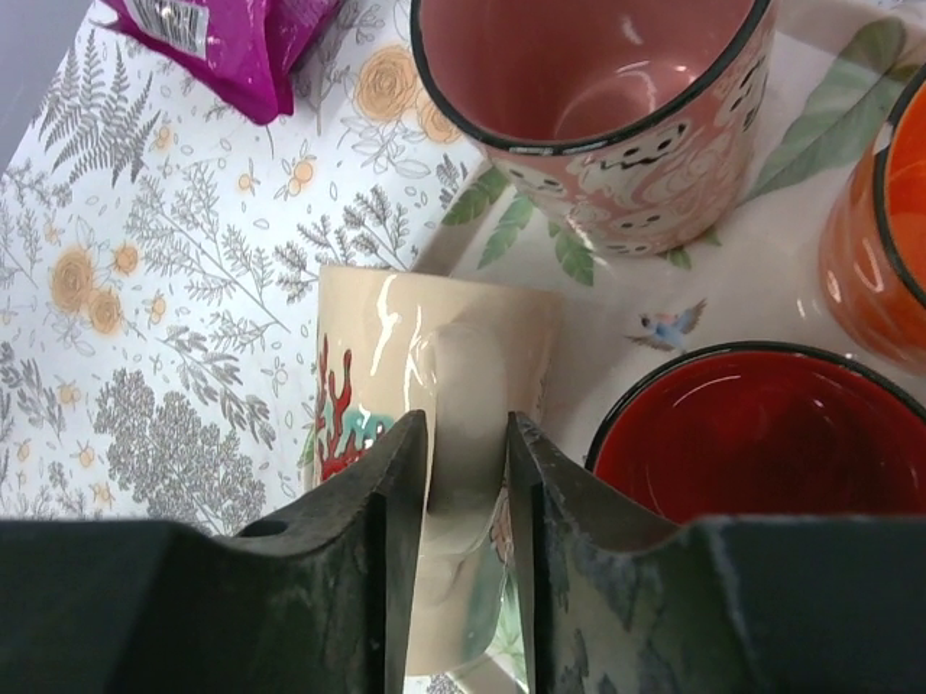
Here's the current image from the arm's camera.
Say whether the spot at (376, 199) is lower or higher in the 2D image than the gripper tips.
Higher.
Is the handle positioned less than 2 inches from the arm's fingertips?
Yes
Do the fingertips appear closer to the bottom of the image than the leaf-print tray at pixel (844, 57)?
Yes.
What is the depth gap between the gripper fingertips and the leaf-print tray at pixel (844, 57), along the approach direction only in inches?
5.4 inches forward.
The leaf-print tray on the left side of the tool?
No
